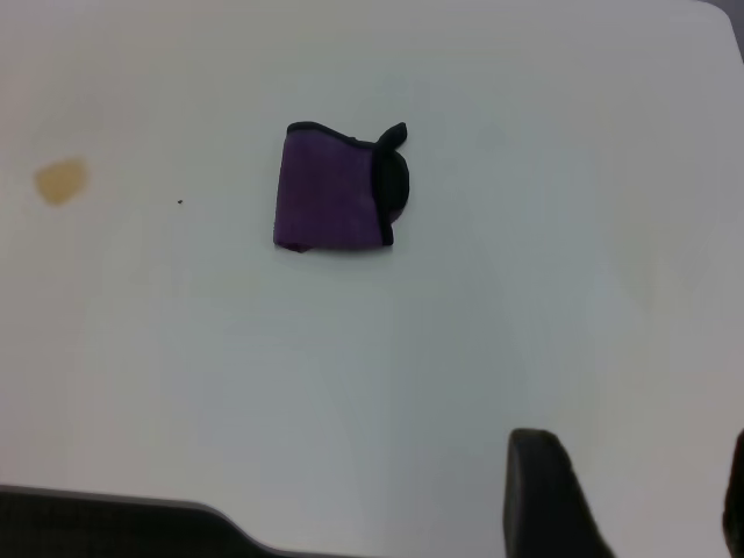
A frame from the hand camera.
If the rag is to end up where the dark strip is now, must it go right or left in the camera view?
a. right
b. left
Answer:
b
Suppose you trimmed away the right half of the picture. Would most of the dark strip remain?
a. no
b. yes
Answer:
b
